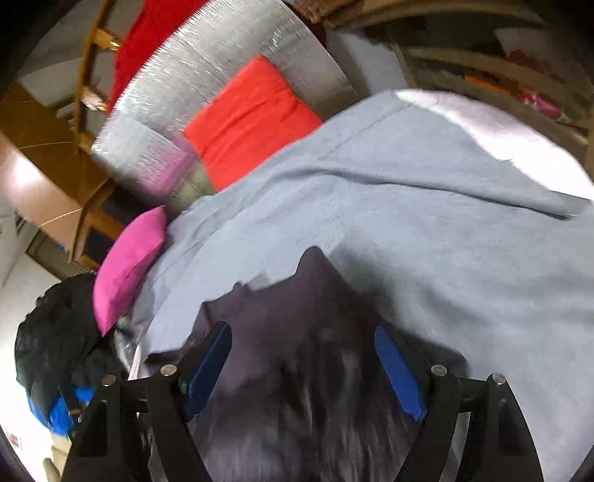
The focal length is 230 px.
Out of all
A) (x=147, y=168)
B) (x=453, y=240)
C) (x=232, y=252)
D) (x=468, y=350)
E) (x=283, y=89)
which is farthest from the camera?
(x=147, y=168)

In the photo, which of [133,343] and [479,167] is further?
[133,343]

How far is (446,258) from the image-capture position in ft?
0.586

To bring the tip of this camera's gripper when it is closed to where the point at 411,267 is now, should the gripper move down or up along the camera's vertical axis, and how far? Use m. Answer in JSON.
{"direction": "up", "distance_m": 0.030}

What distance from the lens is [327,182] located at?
0.331 meters

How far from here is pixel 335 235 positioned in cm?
27.8

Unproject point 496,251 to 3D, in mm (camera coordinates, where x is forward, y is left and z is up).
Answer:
(148, -175, 8)

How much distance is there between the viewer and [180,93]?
23.10 inches

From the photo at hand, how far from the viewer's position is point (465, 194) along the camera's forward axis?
188 millimetres

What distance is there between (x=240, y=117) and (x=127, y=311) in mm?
746

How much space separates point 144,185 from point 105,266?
1.667 feet

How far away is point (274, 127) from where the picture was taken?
575 millimetres

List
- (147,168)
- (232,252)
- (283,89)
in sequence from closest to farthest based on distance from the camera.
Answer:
(232,252) < (283,89) < (147,168)

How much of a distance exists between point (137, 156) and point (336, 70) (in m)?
0.871

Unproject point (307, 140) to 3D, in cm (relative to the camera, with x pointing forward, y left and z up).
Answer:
(45.0, -1.5, 26.2)

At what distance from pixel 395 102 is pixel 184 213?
2.046 ft

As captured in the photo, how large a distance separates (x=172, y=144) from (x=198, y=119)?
0.179 m

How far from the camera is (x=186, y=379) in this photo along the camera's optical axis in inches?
2.58

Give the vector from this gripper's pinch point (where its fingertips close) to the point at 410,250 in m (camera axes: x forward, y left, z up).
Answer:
(0.077, -0.107, 0.046)

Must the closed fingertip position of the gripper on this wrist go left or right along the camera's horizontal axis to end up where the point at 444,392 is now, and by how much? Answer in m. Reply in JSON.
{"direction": "right", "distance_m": 0.047}

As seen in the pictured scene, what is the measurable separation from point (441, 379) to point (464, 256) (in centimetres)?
15.1

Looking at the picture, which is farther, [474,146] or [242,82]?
[242,82]

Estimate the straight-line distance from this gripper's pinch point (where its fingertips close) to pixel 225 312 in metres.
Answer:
0.216

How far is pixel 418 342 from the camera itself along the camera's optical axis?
0.530 ft

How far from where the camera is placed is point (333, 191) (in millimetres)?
317

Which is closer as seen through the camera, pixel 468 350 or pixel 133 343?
pixel 468 350

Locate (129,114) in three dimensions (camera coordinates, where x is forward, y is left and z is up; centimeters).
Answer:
(56.8, 67.5, 57.8)
